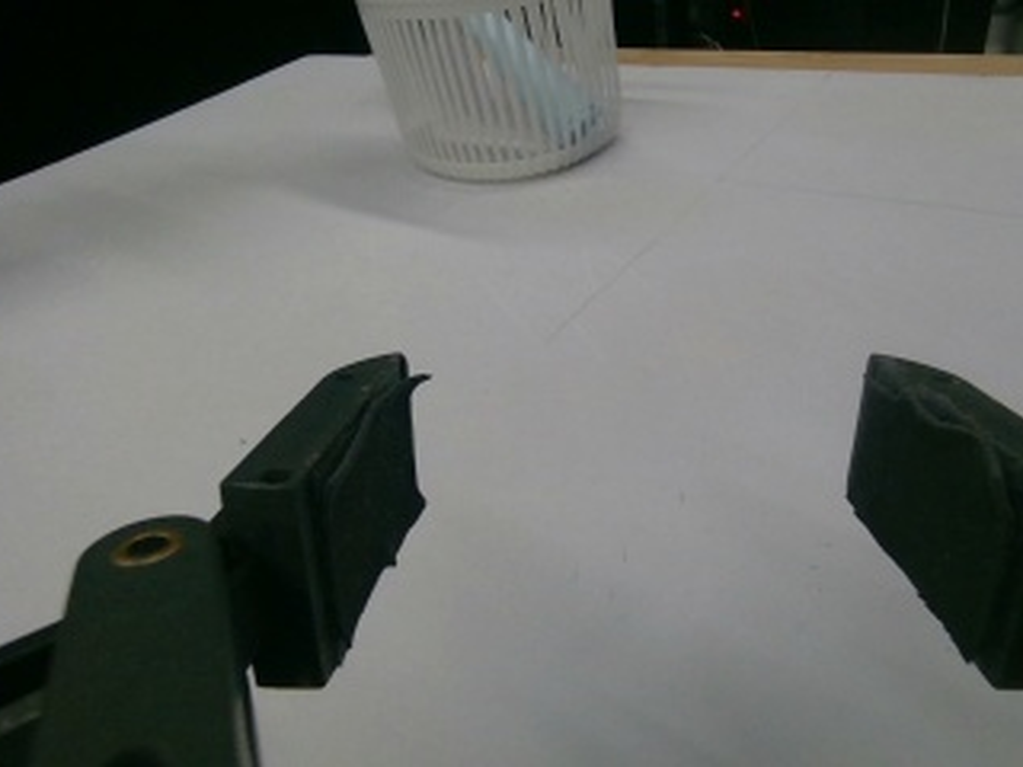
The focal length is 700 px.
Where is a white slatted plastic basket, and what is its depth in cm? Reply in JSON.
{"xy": [497, 65], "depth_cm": 31.2}
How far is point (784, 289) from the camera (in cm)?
24.5
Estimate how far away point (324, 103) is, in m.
0.526
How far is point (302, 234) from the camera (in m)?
0.350
